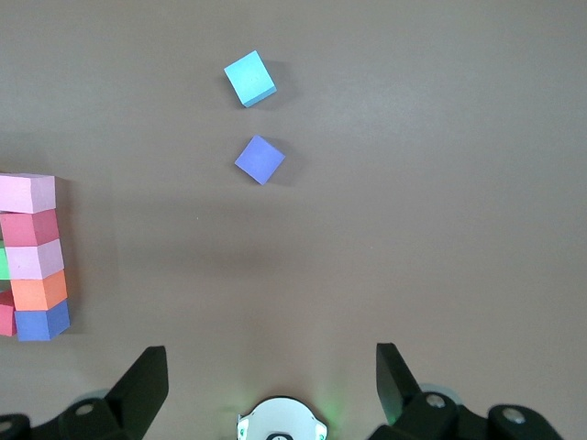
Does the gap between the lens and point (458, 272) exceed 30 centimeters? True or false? true
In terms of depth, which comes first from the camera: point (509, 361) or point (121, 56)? point (121, 56)
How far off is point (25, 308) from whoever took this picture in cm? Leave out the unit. 64.9
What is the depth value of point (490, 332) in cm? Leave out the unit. 69.7
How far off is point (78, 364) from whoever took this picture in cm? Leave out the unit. 74.0
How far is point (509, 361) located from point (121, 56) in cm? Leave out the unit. 93.4
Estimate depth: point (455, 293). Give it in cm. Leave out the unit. 68.3
